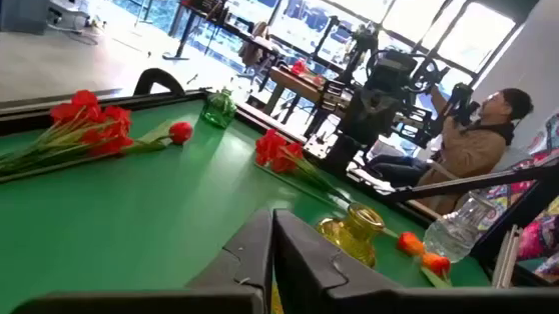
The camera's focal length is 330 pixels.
the yellow vase near 351,233 left-right offset: 2.7 inches to the right
fingertip plane to the yellow vase near 351,233: 4.3 inches
